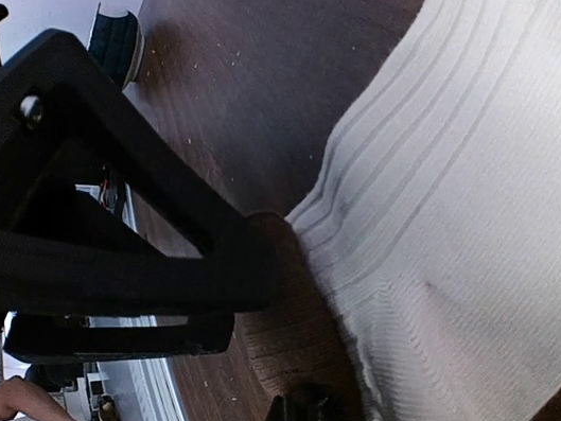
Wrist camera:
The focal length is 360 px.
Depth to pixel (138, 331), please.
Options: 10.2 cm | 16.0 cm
10.2 cm
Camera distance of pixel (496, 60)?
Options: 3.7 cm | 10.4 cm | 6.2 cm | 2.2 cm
6.2 cm
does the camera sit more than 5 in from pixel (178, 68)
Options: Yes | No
Yes
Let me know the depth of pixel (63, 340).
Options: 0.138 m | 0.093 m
0.093 m
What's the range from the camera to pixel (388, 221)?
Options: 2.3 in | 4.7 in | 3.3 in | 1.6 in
3.3 in
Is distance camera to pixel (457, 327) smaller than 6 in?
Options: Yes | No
Yes
